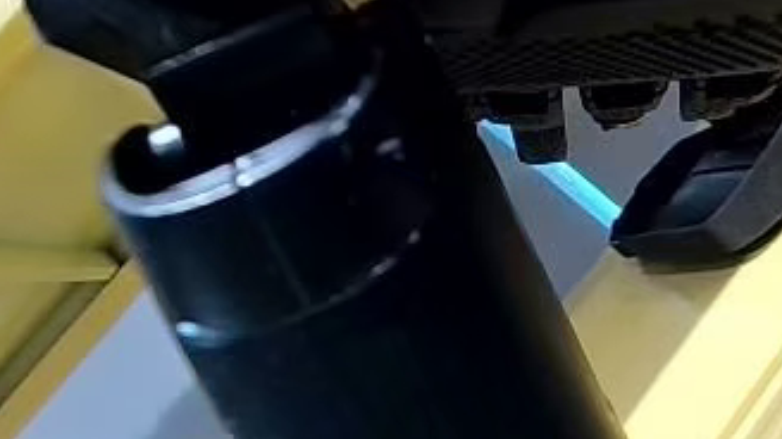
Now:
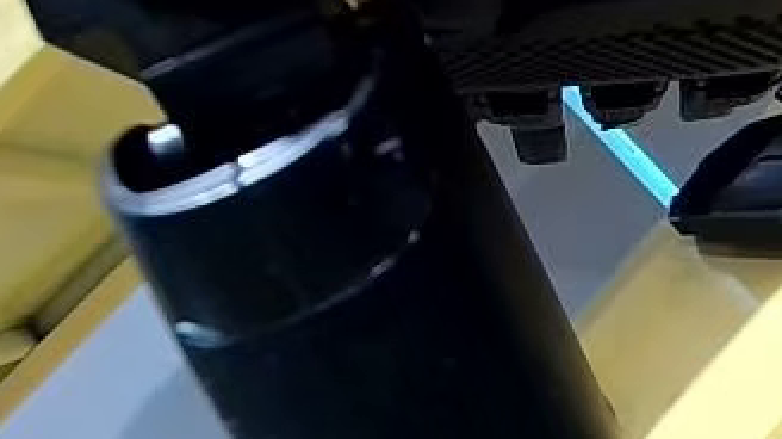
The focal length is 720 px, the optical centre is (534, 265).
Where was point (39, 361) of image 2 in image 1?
out of view
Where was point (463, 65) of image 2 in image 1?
on the gripper
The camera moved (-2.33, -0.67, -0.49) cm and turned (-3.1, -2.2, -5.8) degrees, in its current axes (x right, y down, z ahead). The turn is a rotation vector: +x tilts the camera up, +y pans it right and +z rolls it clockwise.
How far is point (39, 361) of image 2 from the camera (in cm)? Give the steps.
Match in image 1: out of view, so can't triangulate
Depth by eye ~ 71.9 cm
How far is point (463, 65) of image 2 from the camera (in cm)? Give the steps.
Match in image 1: it moves with the camera, so can't triangulate
Depth by eye ~ 7.2 cm
